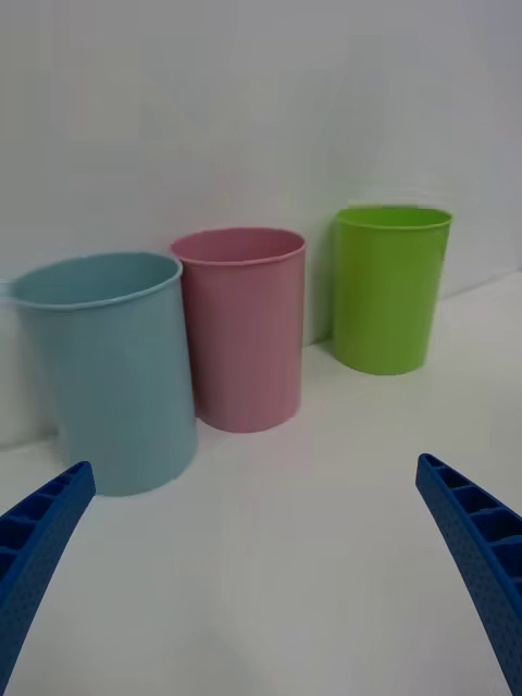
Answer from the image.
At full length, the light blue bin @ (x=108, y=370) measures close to 26.5 cm.
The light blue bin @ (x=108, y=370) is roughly 14.9 cm across.
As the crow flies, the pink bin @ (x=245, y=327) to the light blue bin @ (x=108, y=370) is 15.6 cm.
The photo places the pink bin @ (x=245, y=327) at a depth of 47.0 cm.
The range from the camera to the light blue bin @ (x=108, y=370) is 37.9 cm.
